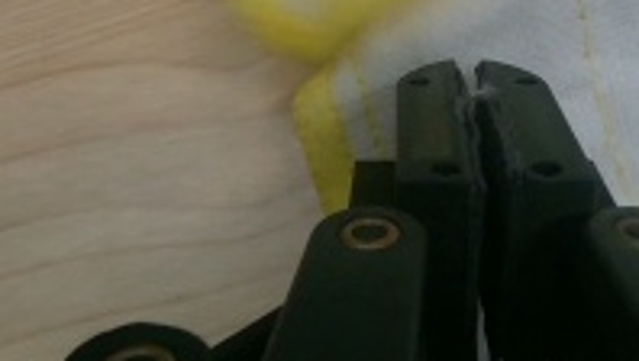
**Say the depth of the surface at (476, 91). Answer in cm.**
9.1 centimeters

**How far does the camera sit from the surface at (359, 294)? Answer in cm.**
6.3 centimeters

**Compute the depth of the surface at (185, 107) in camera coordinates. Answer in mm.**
123 millimeters

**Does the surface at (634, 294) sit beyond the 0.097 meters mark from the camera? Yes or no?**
no

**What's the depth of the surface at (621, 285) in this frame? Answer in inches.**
2.5 inches

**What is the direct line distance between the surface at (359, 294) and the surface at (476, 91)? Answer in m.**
0.040 meters

